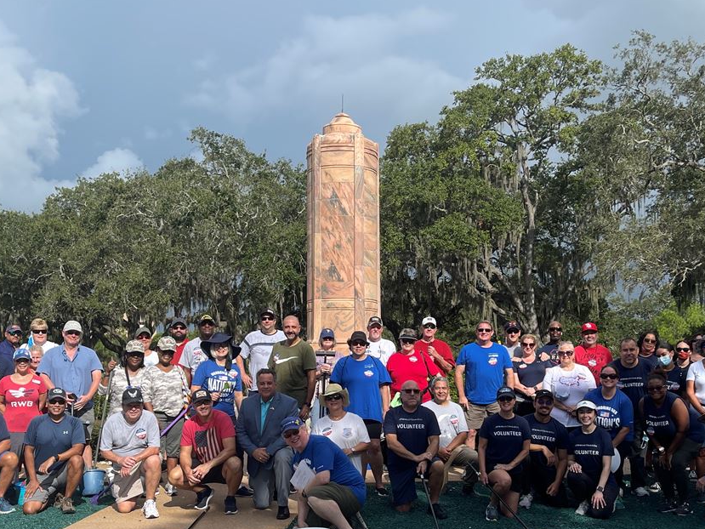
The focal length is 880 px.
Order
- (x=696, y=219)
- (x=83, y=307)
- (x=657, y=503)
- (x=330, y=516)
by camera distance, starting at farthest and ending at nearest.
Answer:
(x=83, y=307), (x=696, y=219), (x=657, y=503), (x=330, y=516)

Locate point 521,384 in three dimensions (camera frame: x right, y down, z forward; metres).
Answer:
(1.78, 1.26, 9.14)

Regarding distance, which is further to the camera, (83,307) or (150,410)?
(83,307)

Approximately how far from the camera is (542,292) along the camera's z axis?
112 ft

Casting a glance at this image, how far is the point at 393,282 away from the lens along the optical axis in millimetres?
33022

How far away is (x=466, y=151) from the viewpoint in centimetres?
3228

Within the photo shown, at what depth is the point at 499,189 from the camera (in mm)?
32657

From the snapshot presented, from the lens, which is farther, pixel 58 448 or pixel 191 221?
pixel 191 221

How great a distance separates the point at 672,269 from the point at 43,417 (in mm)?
20943

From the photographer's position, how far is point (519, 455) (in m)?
7.58

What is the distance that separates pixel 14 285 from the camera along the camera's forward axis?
114 ft

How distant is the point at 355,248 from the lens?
1368cm

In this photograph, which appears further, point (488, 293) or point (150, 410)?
point (488, 293)

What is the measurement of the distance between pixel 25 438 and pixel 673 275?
21.3m

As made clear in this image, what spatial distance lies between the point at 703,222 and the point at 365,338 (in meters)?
18.2

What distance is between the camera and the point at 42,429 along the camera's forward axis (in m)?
8.11

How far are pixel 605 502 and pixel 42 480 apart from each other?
5154 millimetres

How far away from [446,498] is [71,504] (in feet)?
11.6

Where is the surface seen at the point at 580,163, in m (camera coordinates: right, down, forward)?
(8.31, -3.65, 32.33)

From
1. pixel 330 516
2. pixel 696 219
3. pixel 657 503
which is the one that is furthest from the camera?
pixel 696 219

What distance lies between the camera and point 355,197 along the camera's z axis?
542 inches

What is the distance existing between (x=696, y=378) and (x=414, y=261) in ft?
79.6

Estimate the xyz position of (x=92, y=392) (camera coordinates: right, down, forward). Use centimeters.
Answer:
(-270, 133, 911)
